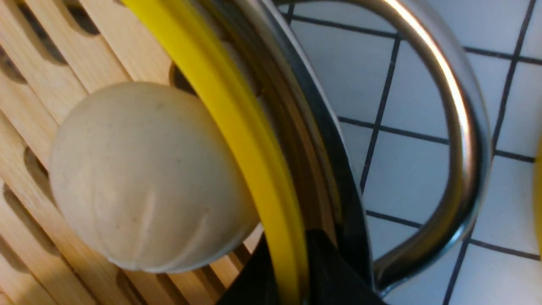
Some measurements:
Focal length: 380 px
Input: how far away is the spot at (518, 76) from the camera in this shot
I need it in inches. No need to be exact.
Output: 6 in.
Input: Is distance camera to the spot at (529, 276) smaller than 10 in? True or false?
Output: True.
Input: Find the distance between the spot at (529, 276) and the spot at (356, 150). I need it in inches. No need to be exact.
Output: 3 in.
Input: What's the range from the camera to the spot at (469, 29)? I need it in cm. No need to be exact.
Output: 15 cm.
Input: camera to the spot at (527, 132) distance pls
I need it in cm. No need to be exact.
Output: 15 cm.
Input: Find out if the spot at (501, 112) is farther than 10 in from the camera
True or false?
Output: False.
